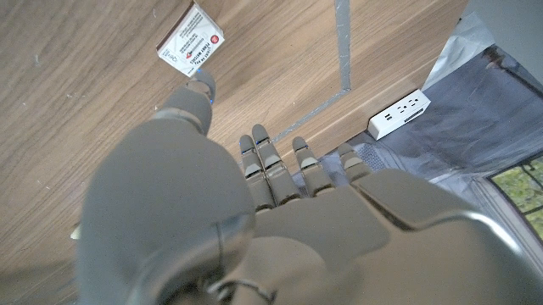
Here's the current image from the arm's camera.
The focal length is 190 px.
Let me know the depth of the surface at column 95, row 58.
~0.168 m
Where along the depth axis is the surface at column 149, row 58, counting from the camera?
~0.186 m
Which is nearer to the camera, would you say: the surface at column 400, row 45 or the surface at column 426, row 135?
the surface at column 400, row 45
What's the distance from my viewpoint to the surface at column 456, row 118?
~0.504 m
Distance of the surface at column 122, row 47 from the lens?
~0.169 m
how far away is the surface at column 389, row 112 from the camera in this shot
~0.518 m
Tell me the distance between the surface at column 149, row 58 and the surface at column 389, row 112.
~0.562 m
